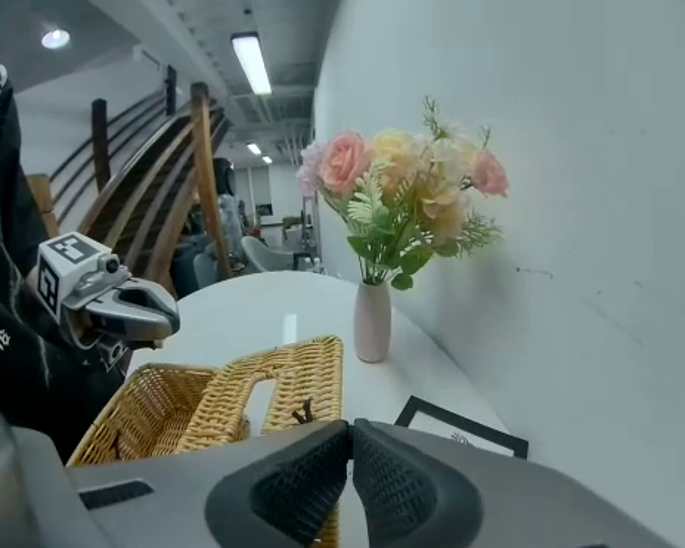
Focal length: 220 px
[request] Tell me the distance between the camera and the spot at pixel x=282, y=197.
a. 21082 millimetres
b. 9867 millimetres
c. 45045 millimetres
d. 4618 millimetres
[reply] d. 4618 millimetres
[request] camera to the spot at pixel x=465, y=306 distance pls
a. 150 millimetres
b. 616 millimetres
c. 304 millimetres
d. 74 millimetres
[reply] c. 304 millimetres
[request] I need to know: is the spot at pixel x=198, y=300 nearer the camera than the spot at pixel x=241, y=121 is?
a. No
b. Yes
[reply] b. Yes
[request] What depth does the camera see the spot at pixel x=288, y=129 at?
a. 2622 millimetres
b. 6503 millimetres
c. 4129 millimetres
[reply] c. 4129 millimetres
